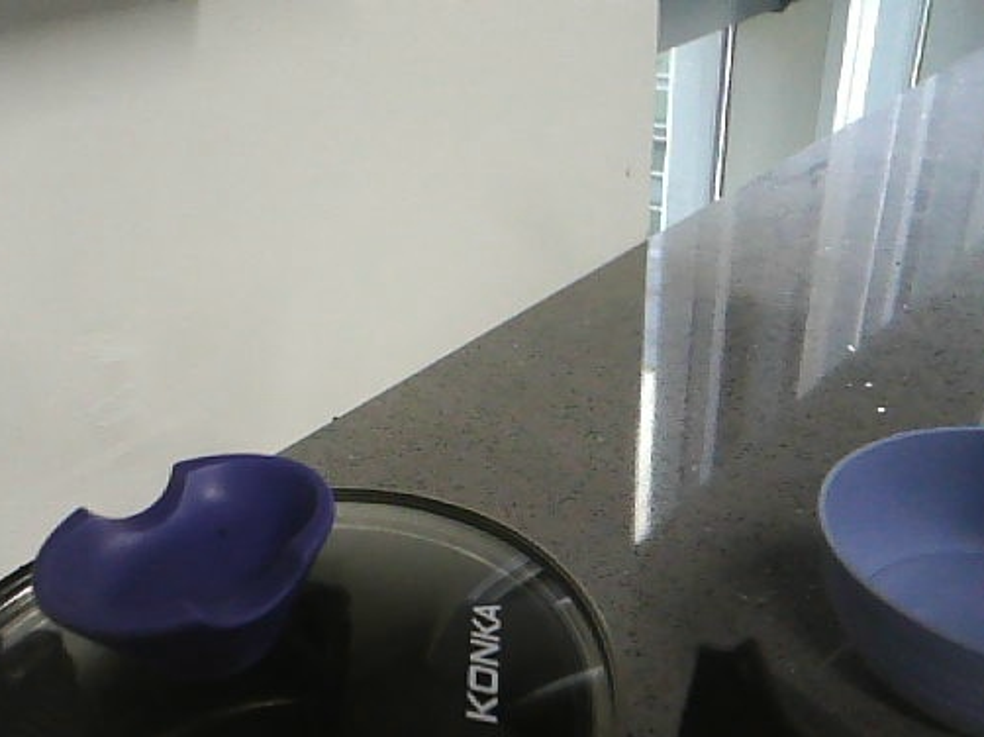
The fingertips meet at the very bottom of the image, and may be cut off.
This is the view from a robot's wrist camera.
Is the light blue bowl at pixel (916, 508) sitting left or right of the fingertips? right
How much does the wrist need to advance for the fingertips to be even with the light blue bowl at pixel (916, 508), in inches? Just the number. 11.0
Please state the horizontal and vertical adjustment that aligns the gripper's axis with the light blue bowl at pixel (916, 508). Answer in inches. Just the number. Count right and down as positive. 9.1, 4.1
